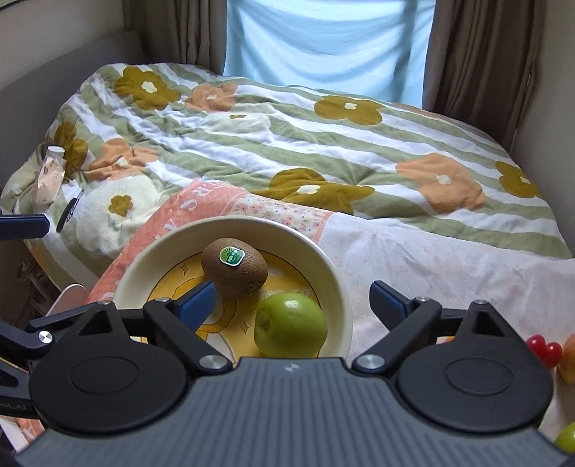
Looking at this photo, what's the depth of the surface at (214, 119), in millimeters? about 891 millimeters
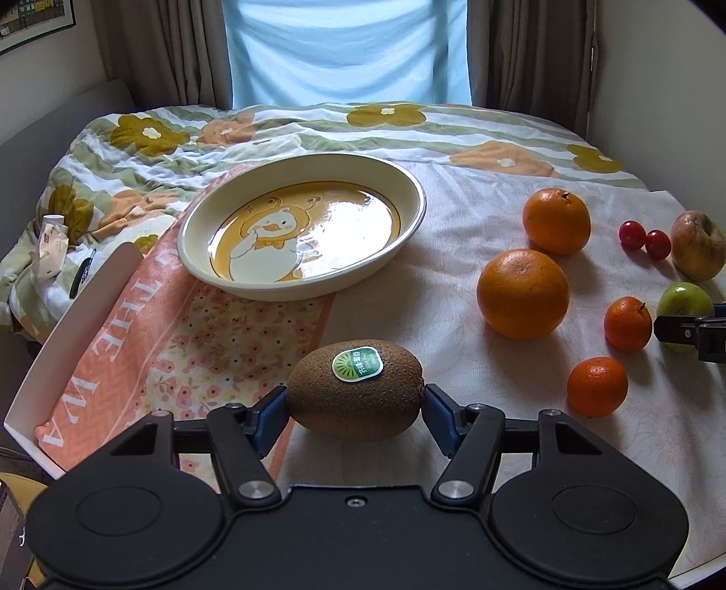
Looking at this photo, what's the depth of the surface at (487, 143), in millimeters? about 817 millimeters
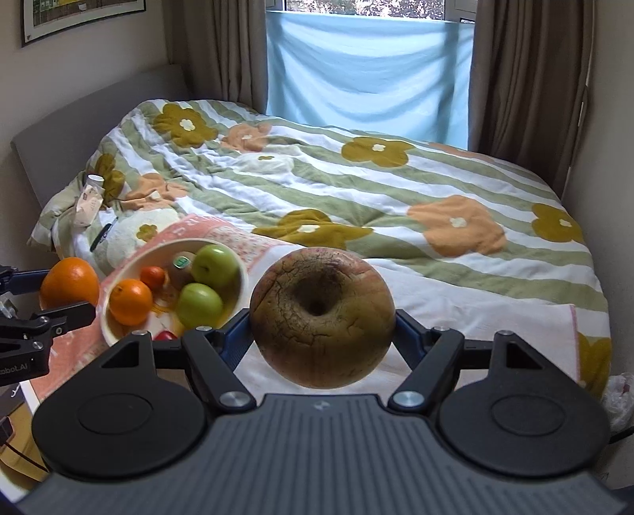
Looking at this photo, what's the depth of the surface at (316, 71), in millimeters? about 1388 millimeters
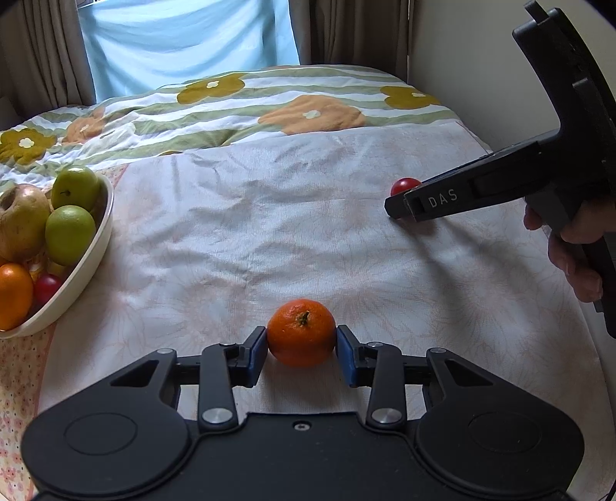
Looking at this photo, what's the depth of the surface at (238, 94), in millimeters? about 811 millimeters
